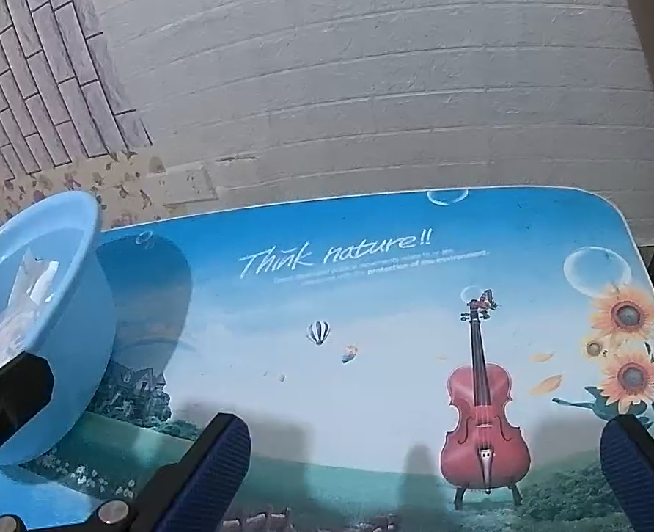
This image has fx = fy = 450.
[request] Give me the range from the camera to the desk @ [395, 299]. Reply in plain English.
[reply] The desk @ [395, 299] has a depth from the camera of 297 mm.
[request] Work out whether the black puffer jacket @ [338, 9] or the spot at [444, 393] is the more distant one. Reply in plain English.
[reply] This image doesn't seem to have a black puffer jacket in it.
